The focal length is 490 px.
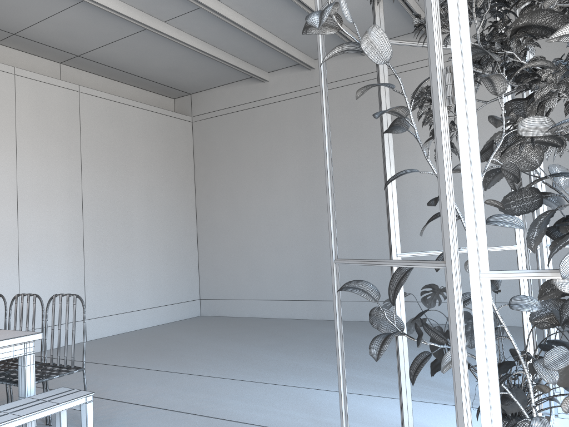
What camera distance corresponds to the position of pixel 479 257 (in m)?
1.30

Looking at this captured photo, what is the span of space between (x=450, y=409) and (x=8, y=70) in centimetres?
668

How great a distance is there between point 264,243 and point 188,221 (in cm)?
165

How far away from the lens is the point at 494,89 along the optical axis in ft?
5.71

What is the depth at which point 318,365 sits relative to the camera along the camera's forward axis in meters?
5.08

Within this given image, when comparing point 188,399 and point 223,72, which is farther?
point 223,72

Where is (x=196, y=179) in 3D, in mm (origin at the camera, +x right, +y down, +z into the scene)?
(-1701, -653, 9578)

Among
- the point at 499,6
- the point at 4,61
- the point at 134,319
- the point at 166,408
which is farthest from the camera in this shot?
the point at 134,319

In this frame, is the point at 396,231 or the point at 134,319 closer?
the point at 396,231

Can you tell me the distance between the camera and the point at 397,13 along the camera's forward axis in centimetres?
675

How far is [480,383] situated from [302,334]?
5725 millimetres

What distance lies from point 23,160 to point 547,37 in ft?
21.4

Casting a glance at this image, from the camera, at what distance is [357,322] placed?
759 cm

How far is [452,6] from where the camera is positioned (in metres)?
1.35

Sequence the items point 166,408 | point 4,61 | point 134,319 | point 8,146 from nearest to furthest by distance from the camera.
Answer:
point 166,408, point 8,146, point 4,61, point 134,319

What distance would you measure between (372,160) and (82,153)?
14.6 ft

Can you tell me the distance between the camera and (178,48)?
749cm

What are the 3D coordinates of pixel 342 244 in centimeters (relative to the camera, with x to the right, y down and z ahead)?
(93, 50, 791)

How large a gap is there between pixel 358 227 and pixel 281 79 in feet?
9.63

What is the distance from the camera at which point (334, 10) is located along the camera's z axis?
151 centimetres

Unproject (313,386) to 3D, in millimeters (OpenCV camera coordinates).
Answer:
(256, 1516, 4329)

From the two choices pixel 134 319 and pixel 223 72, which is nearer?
pixel 134 319

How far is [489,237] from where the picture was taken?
6760mm
